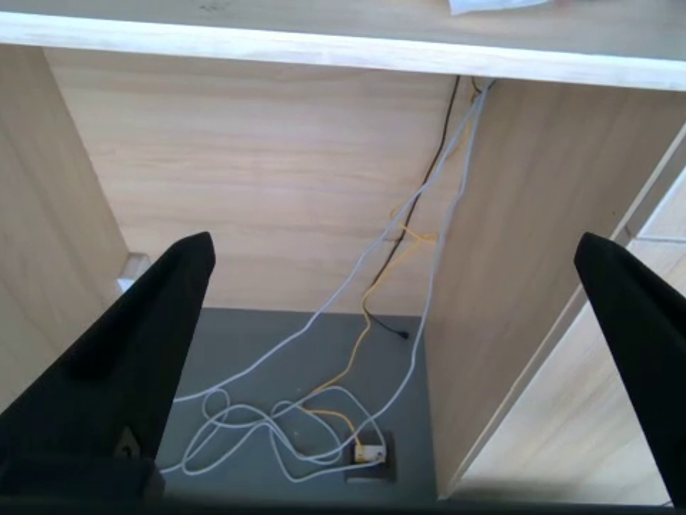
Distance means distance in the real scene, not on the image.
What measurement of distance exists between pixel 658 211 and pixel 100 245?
3.334 feet

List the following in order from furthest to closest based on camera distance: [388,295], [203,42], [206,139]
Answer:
[388,295], [206,139], [203,42]

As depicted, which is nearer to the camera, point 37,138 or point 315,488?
point 37,138

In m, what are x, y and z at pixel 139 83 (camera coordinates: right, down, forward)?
(-0.356, -0.305, 0.872)

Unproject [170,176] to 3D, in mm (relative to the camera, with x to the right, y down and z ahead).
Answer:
(-352, -165, 1015)

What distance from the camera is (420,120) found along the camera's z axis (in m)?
0.88

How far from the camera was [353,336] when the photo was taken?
126.1cm

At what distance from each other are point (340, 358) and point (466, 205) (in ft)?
1.73

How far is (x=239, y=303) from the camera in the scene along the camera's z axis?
131.1 centimetres

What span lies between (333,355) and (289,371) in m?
0.12

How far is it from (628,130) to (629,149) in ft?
0.06

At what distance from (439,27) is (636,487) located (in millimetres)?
875

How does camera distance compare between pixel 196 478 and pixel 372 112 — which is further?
pixel 196 478

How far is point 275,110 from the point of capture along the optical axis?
89.3 cm

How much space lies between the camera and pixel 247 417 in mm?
1132

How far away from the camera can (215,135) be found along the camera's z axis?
0.94m

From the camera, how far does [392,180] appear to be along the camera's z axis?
0.98 metres

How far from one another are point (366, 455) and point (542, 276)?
26.81 inches

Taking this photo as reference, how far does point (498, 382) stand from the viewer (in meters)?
0.70

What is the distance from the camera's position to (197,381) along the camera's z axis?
118.6 centimetres

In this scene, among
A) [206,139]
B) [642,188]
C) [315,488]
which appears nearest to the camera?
[642,188]

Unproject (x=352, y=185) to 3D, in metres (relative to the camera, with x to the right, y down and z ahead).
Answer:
(0.022, -0.148, 1.001)

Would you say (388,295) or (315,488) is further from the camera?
(388,295)
